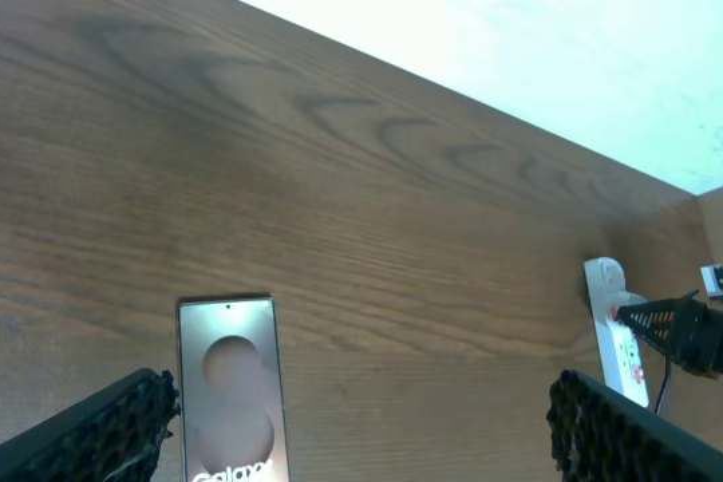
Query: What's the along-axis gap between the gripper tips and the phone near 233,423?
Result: In the gripper's forward direction, the gap from the tips to the phone near 233,423 measures 16.4 centimetres.
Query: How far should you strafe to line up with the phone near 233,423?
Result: With respect to the gripper tips, the lateral displacement of the phone near 233,423 is 9.9 centimetres to the left.
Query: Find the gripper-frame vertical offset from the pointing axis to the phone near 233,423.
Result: In the tool frame, the vertical correction needed to align with the phone near 233,423 is 19.8 centimetres down.
